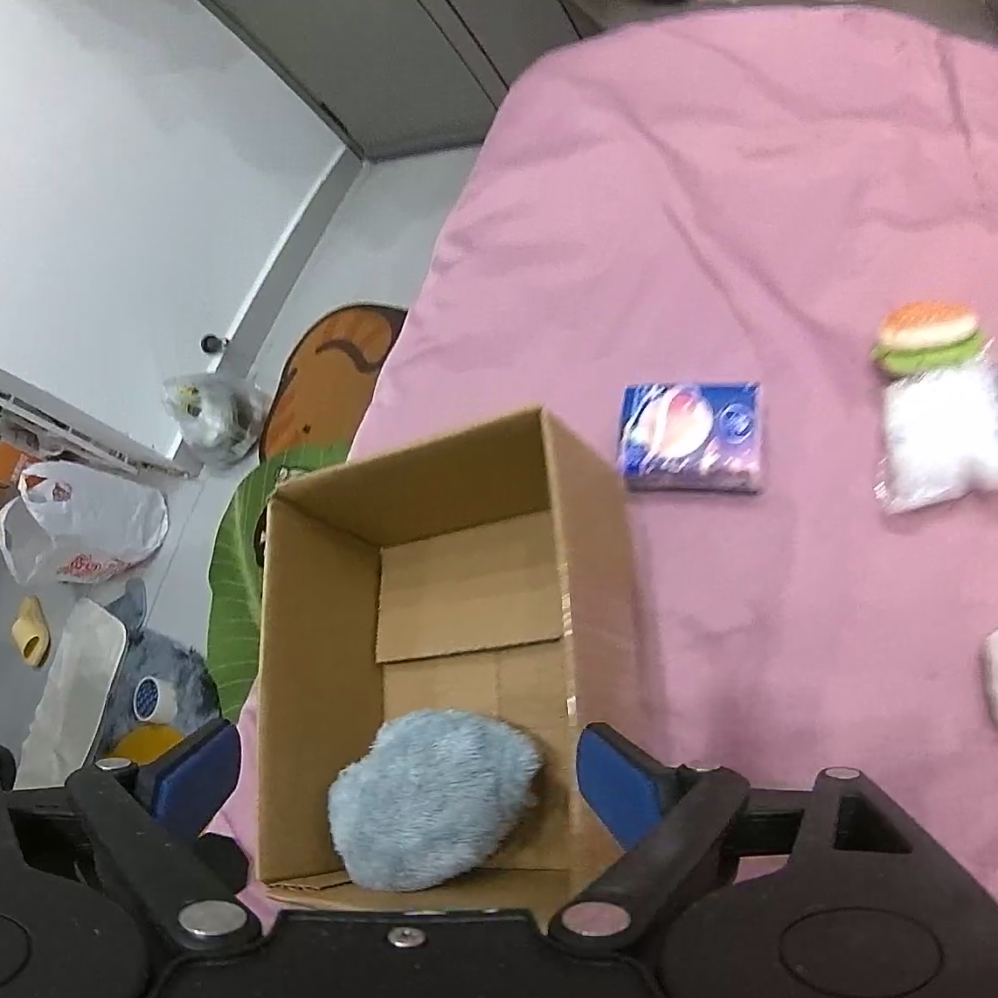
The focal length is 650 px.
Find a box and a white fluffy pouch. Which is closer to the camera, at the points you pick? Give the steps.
Box: at (305, 662), depth ≈ 32.6 cm
White fluffy pouch: at (943, 444), depth ≈ 20.7 cm
Comparison: 20.7 < 32.6
Closer: white fluffy pouch
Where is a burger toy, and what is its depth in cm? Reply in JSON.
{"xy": [925, 335], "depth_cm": 21.8}
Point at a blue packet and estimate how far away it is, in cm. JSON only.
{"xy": [694, 440], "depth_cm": 28.7}
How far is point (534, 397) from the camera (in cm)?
37.2
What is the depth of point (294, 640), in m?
0.323
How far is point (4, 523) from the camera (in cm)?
116.0
